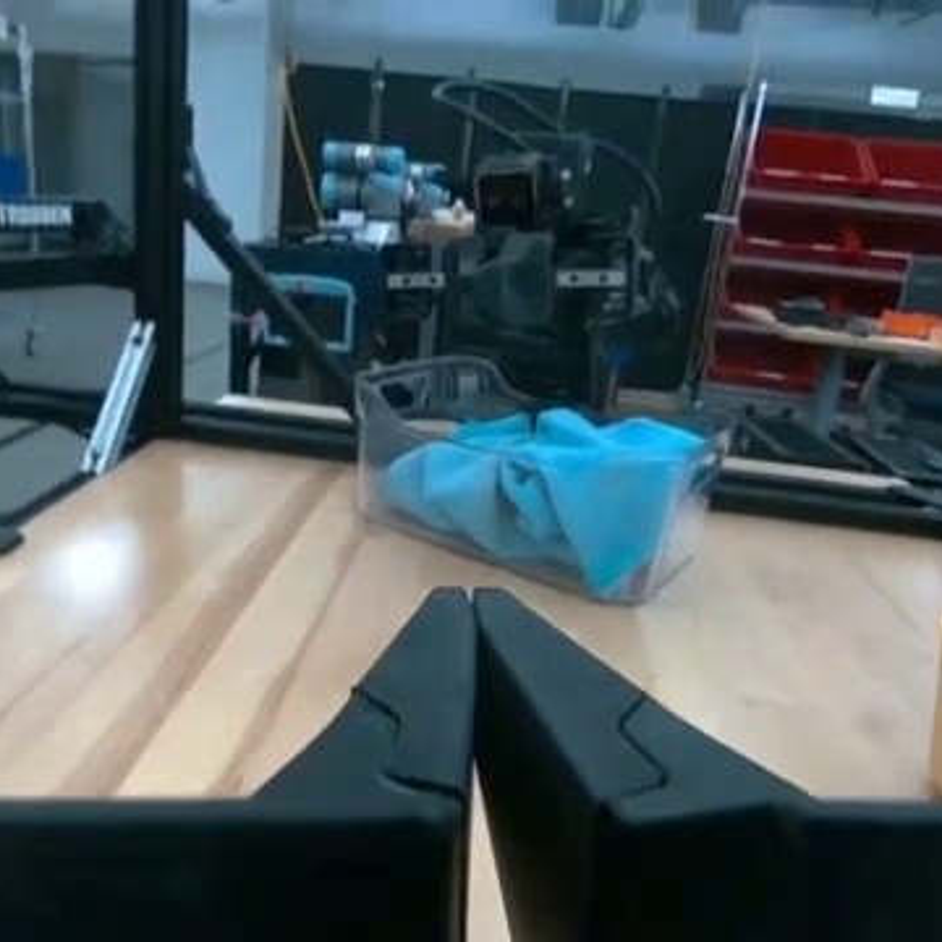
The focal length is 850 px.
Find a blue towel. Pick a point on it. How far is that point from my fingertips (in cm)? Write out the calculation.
Where the fingertips would meet: at (479, 617), depth: about 10.9 cm
Blue towel: at (550, 488), depth: about 54.0 cm
Ahead = object depth - fingertip depth = 54.0 - 10.9 = 43.1 cm
Right of the fingertips: about 8.7 cm
Down from the fingertips: about -0.9 cm
Total distance = sqrt(ahead^2 + right^2 + down^2) = sqrt(43.1^2 + 8.7^2 + (-0.9)^2) = 44.0 cm
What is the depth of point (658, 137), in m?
3.656
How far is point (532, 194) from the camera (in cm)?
59.5
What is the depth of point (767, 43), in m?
3.642
